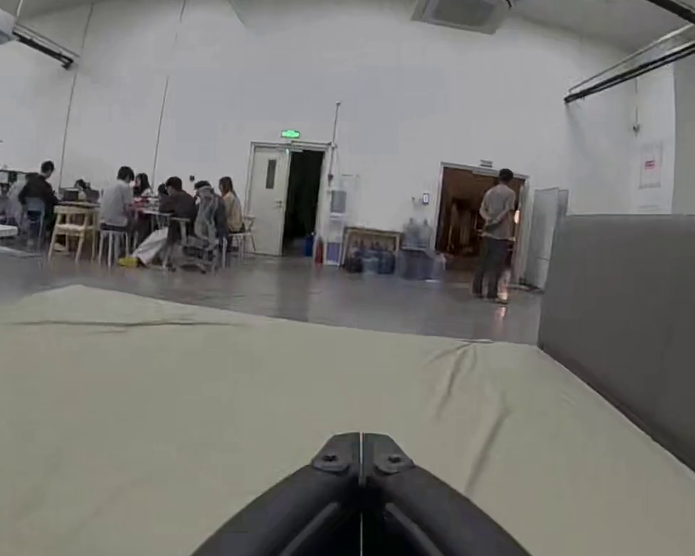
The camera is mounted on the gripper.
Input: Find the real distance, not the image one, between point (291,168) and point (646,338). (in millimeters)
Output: roughly 6970 mm
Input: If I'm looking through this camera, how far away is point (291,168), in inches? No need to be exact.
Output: roughly 283 in
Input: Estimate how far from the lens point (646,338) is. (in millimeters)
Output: roughly 783 mm
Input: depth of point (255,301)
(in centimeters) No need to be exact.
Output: roughly 395 cm
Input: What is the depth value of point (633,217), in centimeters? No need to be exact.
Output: roughly 89 cm
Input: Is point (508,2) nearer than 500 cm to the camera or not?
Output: yes
